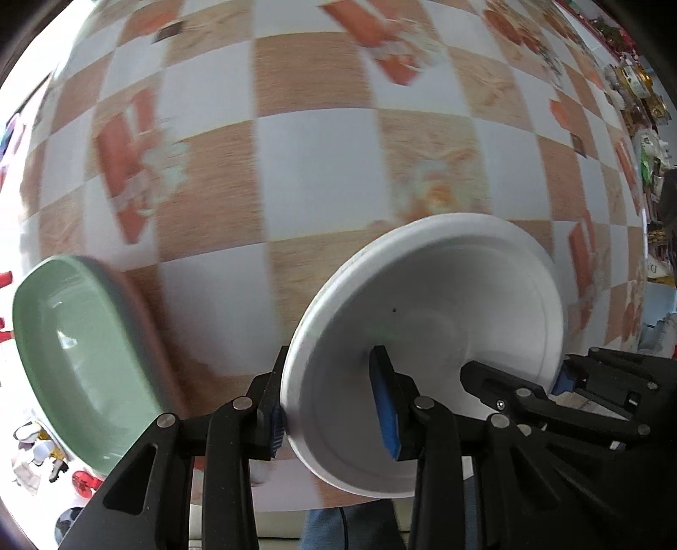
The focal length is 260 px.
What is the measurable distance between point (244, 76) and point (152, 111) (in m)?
0.07

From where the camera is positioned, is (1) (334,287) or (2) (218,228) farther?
(2) (218,228)

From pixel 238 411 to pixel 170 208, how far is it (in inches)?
4.78

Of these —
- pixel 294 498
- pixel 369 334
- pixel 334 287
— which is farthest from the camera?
pixel 294 498

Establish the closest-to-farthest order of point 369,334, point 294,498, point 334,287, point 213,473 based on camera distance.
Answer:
point 213,473 → point 334,287 → point 369,334 → point 294,498

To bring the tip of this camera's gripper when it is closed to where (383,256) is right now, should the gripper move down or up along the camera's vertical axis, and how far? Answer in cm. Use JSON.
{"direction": "up", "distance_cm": 4.4}

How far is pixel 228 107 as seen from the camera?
0.381ft

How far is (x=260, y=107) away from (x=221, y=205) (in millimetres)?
61

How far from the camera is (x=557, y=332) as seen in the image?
3.35 inches

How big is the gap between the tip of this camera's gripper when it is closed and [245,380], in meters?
0.06

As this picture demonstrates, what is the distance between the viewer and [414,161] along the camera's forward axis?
122 mm

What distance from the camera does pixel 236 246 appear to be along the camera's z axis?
0.415 feet

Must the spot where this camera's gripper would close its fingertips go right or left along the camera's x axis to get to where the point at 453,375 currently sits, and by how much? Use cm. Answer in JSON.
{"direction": "right", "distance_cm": 6.0}

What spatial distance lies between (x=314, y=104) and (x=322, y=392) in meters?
0.14

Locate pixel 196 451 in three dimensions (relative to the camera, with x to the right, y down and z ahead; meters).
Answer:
(-0.045, 0.053, 0.063)

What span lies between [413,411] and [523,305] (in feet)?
0.24

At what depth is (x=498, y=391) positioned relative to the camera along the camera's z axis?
87 mm

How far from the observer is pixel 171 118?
0.12 metres

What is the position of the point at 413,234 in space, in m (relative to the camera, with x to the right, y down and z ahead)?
(0.024, -0.016, 0.076)

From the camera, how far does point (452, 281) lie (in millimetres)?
103

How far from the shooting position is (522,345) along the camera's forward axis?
10.1cm

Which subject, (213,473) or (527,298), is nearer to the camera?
(213,473)

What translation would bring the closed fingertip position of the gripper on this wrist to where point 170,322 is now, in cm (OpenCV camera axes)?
(-10.1, -1.3, 0.4)

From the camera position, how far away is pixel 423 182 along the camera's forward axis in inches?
4.85

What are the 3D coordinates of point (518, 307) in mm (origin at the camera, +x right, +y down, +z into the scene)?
(84, 9, 98)

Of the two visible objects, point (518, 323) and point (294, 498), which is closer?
point (518, 323)

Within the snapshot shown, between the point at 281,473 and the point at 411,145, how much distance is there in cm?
23.0
